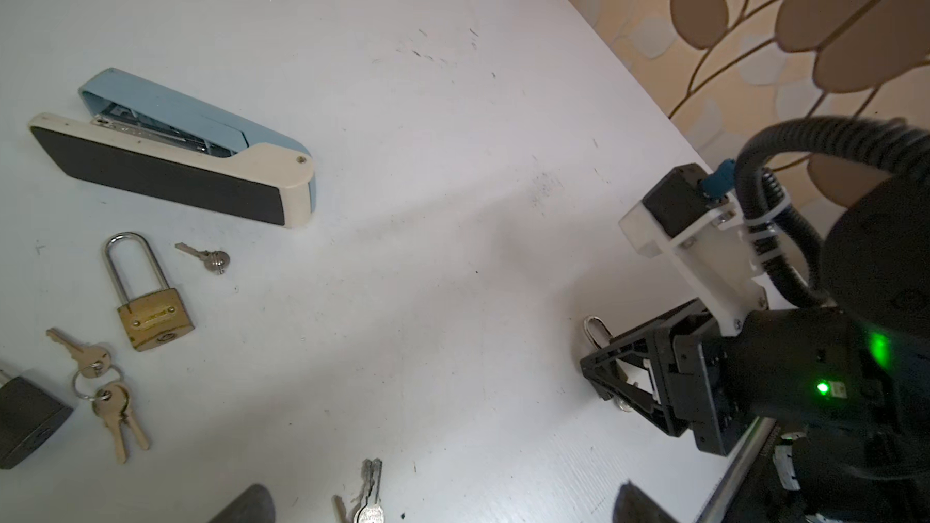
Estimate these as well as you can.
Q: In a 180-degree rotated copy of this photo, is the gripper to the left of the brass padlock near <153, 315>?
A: Yes.
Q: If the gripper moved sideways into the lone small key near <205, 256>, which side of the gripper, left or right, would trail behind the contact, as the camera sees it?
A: Right.
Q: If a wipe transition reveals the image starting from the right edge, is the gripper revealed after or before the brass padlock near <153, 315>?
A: Before.
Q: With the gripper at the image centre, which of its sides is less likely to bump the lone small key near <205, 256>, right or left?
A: Right.
